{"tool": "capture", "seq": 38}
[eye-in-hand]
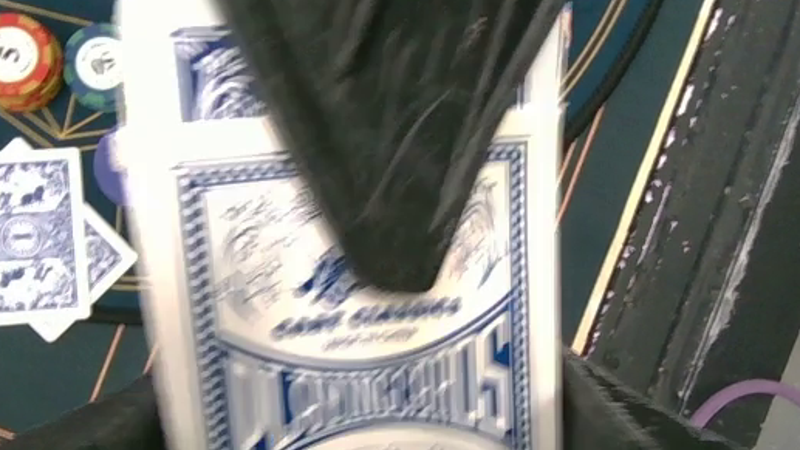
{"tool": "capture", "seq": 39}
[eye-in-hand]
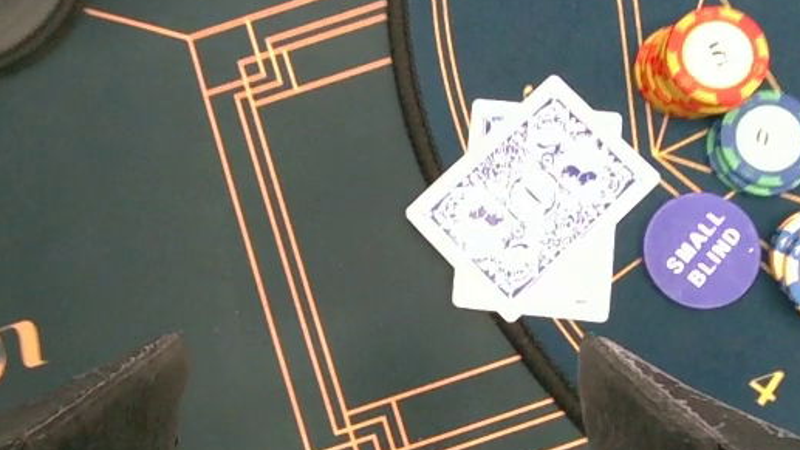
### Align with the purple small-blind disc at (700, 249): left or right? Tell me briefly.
Right.

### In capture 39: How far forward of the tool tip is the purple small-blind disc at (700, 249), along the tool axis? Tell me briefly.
It's 0.096 m.

